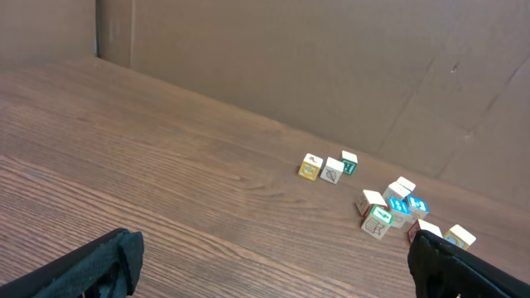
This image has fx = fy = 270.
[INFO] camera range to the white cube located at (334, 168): 18.0 in
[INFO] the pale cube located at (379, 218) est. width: 1.2 in
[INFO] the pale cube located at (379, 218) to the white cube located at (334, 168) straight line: 4.5 in
